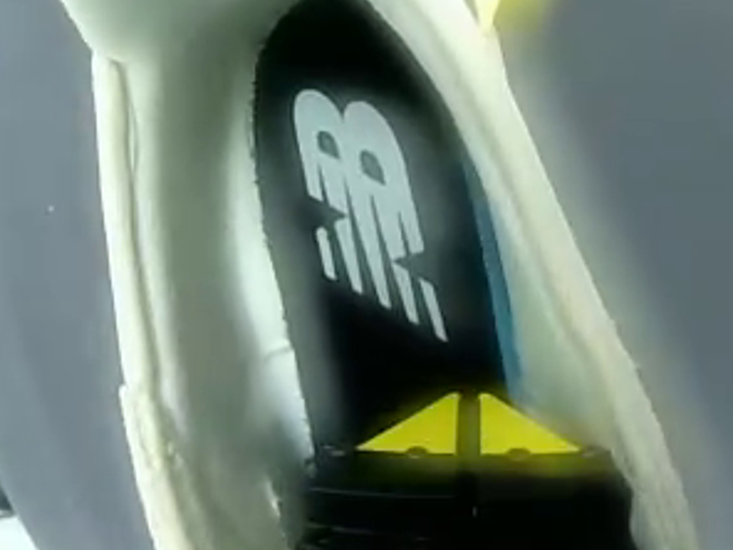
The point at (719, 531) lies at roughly 6.2in from the camera.
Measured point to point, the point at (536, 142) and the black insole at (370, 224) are 2.7in apart.
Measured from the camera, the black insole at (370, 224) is 4.4in away.
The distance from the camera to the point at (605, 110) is 5.6in.
